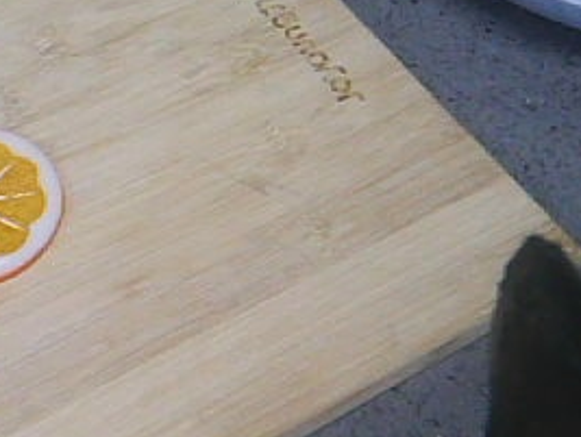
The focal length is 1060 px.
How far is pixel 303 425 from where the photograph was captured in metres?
0.304

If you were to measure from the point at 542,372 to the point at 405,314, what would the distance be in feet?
0.748

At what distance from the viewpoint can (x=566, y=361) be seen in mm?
95

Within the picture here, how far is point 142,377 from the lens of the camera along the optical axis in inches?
11.90

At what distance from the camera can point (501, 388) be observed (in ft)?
0.348

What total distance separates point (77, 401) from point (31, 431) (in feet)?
0.049

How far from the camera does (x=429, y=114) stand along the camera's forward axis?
14.51 inches

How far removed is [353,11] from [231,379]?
0.536ft

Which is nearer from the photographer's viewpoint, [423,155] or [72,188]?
[72,188]

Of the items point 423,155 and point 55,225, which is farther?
point 423,155

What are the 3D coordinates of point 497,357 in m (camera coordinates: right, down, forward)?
(0.020, 0.013, 0.108)

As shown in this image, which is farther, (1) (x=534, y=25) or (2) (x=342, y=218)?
(1) (x=534, y=25)

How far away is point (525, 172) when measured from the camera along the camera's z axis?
36.8cm

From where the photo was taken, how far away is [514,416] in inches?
4.07

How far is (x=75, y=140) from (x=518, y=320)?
0.261m

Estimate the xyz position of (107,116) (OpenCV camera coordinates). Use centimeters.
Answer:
(-6.1, -3.4, 35.3)

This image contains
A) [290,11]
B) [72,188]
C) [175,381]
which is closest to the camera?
[175,381]

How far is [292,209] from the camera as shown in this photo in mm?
341

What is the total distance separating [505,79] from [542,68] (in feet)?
0.050

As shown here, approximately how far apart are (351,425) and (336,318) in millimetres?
30

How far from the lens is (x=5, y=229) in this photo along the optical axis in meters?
0.318

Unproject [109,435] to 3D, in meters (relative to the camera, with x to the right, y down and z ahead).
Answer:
(-0.049, 0.059, 0.292)

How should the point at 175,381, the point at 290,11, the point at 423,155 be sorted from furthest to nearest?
the point at 290,11 > the point at 423,155 > the point at 175,381
